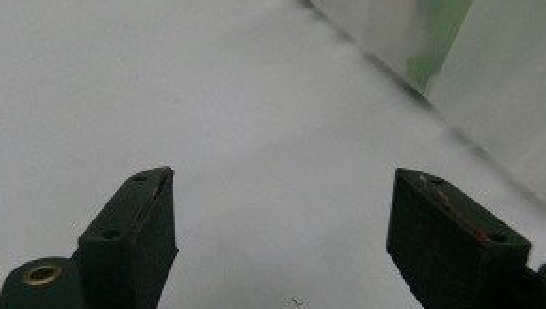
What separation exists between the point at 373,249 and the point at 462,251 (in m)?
0.087

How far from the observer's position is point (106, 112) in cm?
21.2

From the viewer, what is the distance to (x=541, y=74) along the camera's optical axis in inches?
6.00

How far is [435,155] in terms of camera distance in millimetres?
194

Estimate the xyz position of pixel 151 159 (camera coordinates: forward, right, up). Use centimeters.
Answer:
(19.2, -5.8, -0.2)

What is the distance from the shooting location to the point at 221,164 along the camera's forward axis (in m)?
0.190

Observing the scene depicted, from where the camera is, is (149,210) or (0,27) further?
(0,27)

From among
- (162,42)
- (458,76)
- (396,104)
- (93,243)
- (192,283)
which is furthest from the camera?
(162,42)

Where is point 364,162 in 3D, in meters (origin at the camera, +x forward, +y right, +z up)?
(0.191, 0.041, -0.004)

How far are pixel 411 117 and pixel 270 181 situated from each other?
80 mm

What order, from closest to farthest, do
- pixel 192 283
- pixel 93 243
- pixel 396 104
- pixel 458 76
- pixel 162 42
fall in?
pixel 93 243
pixel 192 283
pixel 458 76
pixel 396 104
pixel 162 42

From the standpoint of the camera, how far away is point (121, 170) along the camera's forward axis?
0.188 metres

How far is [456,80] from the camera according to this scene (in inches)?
7.37

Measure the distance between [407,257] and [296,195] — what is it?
0.271ft

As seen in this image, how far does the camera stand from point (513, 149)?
0.579ft

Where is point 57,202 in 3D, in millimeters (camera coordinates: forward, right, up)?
(176, -97, -22)

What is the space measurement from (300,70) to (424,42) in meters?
0.066

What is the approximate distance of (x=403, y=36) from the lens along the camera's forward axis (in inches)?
8.05

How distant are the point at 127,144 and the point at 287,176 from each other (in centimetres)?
8.0

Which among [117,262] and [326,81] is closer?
[117,262]

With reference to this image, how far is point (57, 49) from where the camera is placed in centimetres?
24.5

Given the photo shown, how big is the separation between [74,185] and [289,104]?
0.112 meters

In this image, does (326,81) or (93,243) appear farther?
(326,81)
